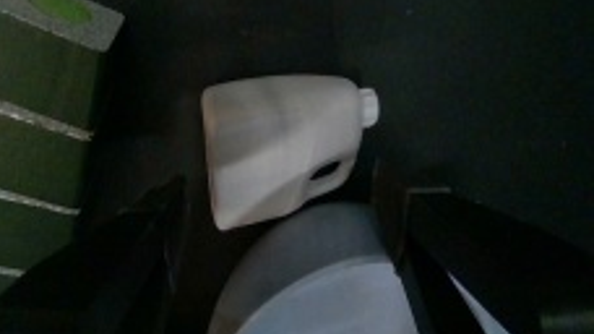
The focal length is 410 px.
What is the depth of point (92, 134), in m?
0.129
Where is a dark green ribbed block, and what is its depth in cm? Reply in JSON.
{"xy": [32, 134], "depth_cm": 12.4}
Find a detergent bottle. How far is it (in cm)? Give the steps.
Position in the image: (285, 152)
Opposite edges: (208, 157), (361, 142)
Apparent size = sqrt((361 - 208)^2 + (157 - 142)^2) = 154 px
True size ≈ 6.1 cm
Depth = focal length * true size / apparent size = 410 * 6.1 / 154 = 16.2 cm
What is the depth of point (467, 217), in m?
0.100
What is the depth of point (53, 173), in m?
0.129
